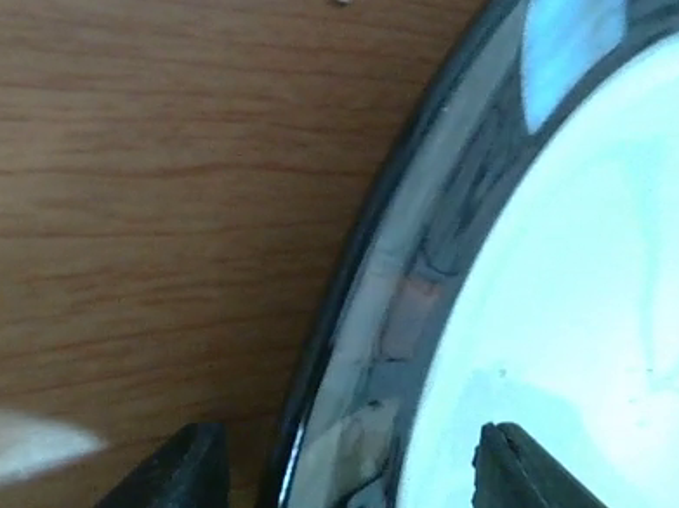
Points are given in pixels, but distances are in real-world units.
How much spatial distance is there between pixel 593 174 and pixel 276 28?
6.3 cm

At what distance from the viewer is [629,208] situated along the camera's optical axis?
0.130 metres

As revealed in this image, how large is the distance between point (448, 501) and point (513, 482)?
46 millimetres

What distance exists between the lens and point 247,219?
9.2 cm

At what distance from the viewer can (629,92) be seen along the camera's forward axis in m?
0.116

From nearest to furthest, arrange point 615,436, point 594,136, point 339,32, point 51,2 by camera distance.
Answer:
point 51,2, point 339,32, point 594,136, point 615,436

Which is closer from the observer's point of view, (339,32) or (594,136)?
(339,32)

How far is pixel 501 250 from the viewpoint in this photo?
4.28 inches

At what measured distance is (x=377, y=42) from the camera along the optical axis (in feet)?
0.318

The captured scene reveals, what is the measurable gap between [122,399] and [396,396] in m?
0.037

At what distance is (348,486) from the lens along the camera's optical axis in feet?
0.301

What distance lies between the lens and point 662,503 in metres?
0.173

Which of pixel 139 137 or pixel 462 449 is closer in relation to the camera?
pixel 139 137

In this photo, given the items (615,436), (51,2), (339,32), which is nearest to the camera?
(51,2)

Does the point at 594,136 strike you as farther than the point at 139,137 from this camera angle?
Yes

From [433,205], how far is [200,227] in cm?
3.0

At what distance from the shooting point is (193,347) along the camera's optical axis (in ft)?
0.304

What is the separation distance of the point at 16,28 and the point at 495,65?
0.174 feet

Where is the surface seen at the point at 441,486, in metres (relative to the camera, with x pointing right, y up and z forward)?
(0.017, -0.039, 0.115)

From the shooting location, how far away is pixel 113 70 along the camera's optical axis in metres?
0.077

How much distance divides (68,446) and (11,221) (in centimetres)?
3.0

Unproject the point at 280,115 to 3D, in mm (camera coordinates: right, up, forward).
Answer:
(-8, 19, 91)

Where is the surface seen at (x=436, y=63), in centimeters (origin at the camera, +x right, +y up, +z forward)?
(1.5, 3.0, 10.5)
